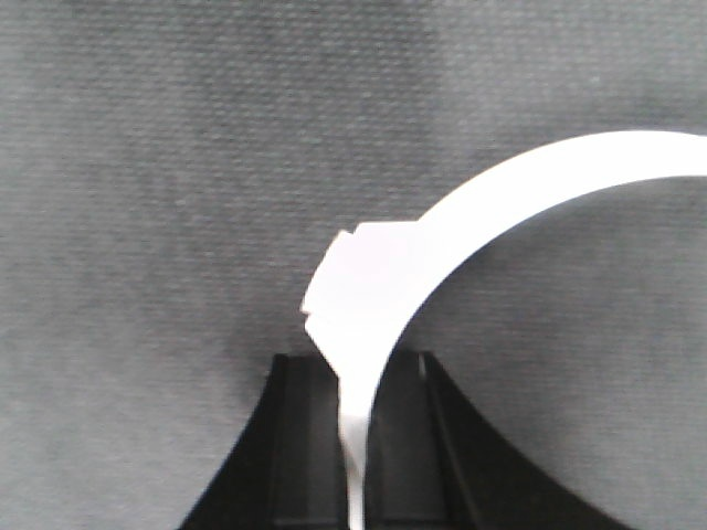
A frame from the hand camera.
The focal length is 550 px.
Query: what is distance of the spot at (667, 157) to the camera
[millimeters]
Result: 98 millimetres
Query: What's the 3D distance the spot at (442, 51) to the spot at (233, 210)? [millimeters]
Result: 53 millimetres
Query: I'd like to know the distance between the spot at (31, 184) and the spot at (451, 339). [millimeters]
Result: 98 millimetres
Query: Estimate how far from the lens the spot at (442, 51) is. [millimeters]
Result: 106 millimetres
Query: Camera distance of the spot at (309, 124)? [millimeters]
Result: 111 millimetres
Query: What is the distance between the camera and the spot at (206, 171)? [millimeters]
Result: 114 millimetres
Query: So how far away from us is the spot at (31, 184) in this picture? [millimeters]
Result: 116 millimetres
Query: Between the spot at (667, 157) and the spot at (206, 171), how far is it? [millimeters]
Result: 88 millimetres
